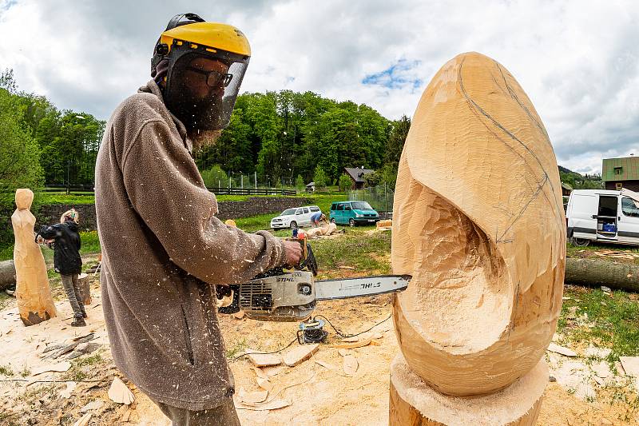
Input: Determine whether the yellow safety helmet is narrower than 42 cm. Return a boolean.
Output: True
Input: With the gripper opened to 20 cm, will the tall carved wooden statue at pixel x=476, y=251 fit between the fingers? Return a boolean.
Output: False
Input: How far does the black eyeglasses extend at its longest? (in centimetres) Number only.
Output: 13
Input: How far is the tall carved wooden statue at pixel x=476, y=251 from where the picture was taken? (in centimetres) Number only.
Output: 144
